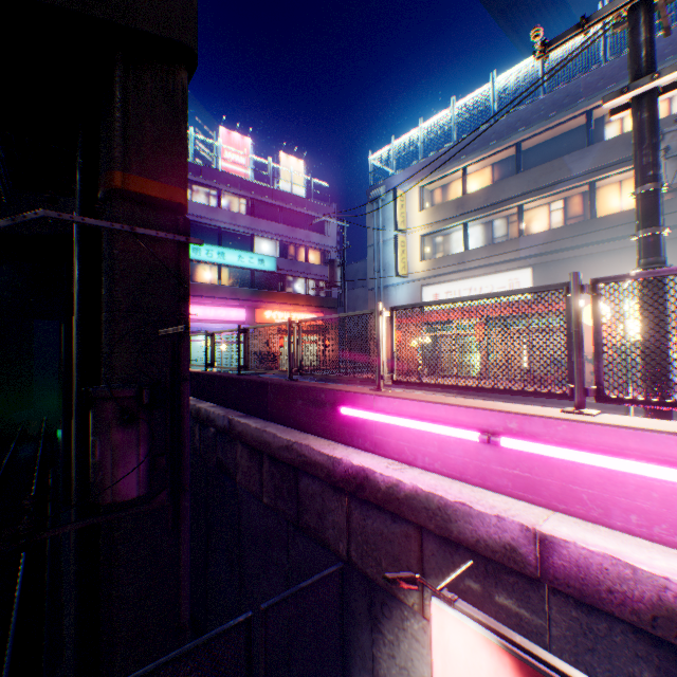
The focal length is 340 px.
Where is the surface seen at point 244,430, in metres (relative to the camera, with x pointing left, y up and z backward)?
(1.83, -1.78, -6.60)

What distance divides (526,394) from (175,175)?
25.0ft

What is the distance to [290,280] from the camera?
3102 centimetres

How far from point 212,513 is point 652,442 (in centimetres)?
890

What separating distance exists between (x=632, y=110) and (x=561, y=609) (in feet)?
15.1

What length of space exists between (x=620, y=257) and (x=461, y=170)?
8.95 m

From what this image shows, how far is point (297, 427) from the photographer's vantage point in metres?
6.12

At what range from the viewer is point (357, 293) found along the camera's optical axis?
39.2 metres

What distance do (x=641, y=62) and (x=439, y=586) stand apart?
17.2 feet

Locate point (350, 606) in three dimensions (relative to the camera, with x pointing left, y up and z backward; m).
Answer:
(-0.16, -3.59, -4.53)

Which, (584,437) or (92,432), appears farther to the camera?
(92,432)

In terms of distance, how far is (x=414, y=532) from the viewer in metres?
3.68

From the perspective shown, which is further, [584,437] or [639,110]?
[639,110]

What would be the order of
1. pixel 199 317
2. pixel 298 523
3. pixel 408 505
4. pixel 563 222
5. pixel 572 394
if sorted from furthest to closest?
pixel 199 317, pixel 563 222, pixel 298 523, pixel 408 505, pixel 572 394

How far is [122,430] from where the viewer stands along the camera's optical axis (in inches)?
191

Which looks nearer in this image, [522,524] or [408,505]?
[522,524]

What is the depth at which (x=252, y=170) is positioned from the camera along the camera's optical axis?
31.0 metres

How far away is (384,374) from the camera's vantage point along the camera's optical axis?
497 cm

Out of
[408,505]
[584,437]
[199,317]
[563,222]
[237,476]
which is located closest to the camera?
[584,437]

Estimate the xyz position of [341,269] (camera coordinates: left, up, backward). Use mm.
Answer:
(-169, 4426, -21625)

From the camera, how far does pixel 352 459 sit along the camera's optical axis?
428 centimetres

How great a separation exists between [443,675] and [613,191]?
17760 millimetres

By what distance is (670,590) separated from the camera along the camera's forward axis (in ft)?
6.66
